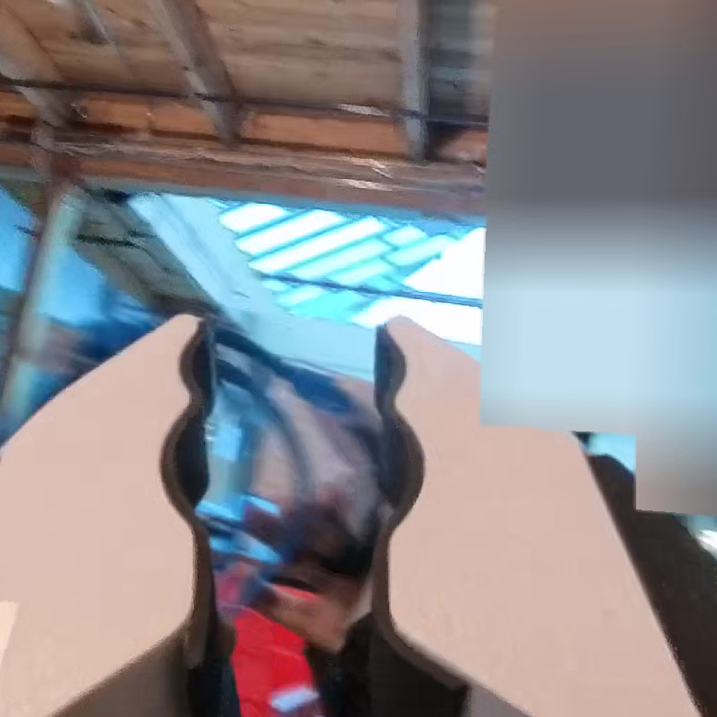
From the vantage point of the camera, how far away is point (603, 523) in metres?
0.085

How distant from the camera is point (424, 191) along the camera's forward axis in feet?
15.690

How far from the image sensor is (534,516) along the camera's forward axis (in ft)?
0.279

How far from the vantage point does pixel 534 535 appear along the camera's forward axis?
83mm

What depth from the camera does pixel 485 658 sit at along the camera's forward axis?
0.069 m
